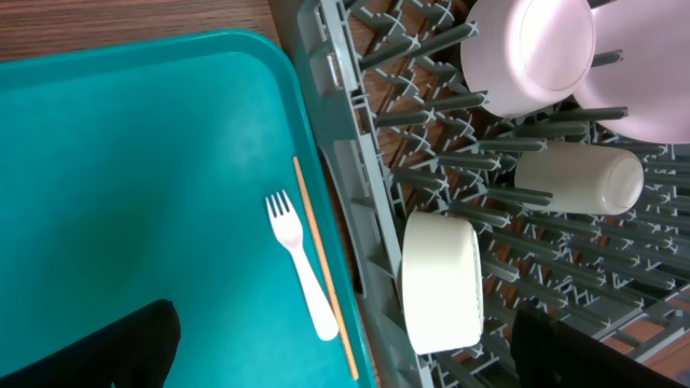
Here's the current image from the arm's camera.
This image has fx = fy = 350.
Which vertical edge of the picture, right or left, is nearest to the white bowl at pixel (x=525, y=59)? Right.
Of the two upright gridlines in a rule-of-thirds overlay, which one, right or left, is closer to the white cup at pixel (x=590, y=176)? Right.
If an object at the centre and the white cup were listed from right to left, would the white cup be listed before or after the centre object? Before.
